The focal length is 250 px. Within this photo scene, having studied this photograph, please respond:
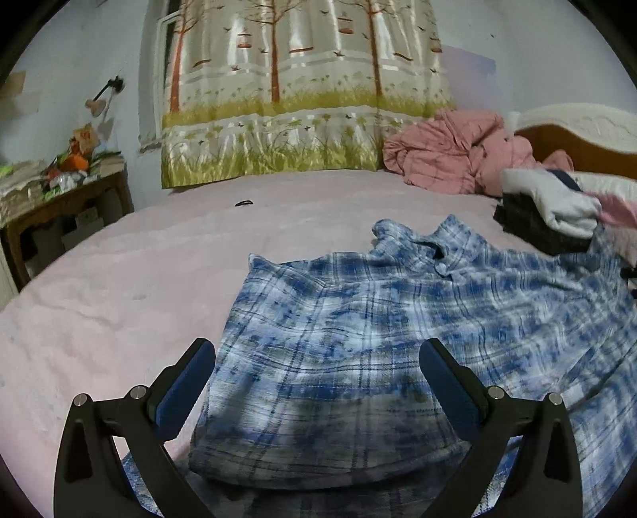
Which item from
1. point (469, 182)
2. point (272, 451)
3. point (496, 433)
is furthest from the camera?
point (469, 182)

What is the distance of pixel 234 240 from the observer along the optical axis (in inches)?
17.19

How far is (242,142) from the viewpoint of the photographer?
42.64 inches

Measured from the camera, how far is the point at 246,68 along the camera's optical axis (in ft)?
2.915

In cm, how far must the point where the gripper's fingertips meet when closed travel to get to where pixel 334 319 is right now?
9.2

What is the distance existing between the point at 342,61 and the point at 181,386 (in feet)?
4.140

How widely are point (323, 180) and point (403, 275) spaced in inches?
26.93

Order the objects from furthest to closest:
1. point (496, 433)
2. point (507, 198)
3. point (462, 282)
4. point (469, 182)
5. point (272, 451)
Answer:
point (469, 182) > point (507, 198) > point (462, 282) > point (272, 451) > point (496, 433)

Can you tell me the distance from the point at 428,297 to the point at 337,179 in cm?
77.0

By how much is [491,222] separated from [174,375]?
2.171ft

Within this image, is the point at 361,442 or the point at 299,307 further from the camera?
the point at 299,307

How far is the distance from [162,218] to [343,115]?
0.890m

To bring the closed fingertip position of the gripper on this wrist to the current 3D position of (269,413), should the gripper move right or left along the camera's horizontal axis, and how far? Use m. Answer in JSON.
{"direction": "left", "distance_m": 0.031}

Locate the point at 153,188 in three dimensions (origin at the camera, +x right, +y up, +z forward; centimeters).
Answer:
(-104.0, 50.4, 122.4)

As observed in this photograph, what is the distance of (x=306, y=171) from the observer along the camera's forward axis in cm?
117.5

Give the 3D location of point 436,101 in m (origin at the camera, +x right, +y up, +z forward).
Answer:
(0.622, 0.883, 0.956)

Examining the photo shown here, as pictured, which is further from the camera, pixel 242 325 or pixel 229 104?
pixel 229 104

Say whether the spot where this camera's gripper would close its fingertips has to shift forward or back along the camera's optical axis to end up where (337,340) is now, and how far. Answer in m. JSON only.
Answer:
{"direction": "forward", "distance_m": 0.070}

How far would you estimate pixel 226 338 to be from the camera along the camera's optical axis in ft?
0.601

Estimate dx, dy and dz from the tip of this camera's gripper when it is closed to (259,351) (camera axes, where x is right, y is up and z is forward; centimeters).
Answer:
(-4.5, -3.0, 4.9)

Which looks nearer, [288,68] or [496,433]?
[496,433]

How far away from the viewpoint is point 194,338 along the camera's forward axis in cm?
21.8

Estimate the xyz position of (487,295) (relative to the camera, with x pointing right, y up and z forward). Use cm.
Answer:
(20.2, -3.3, 24.1)

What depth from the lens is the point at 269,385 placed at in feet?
0.514

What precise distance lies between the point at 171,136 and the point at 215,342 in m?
1.224

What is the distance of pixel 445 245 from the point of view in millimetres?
331

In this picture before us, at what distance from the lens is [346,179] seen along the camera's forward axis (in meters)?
0.933
